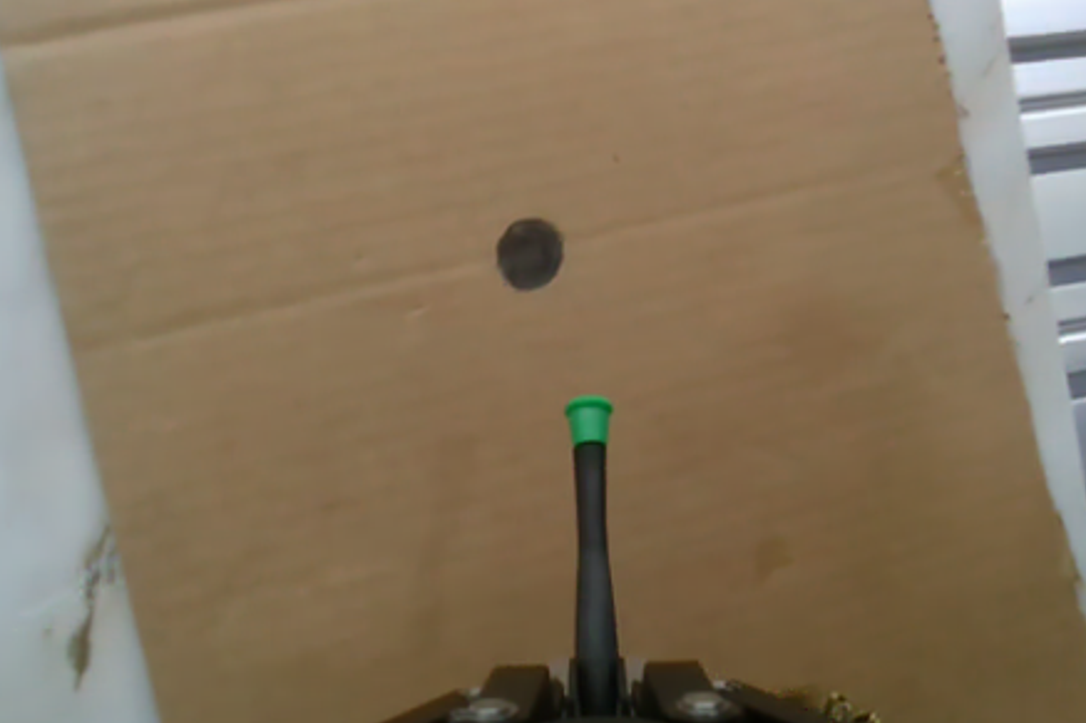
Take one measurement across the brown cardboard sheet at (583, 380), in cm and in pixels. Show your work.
Actual span ~ 29.7 cm
Endpoints: (83, 380), (1020, 380)
Apparent span = 1020 - 83 = 937 px
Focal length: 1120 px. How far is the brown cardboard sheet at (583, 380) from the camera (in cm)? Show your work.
Depth = focal length * actual span / apparent span = 1120 * 29.7 / 937 = 35.5 cm
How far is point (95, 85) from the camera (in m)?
0.322
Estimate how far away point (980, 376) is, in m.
0.383
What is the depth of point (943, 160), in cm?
38.4
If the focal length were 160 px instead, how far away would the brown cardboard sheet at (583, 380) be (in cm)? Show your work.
Depth = focal length * actual span / apparent span = 160 * 29.7 / 937 = 5.1 cm
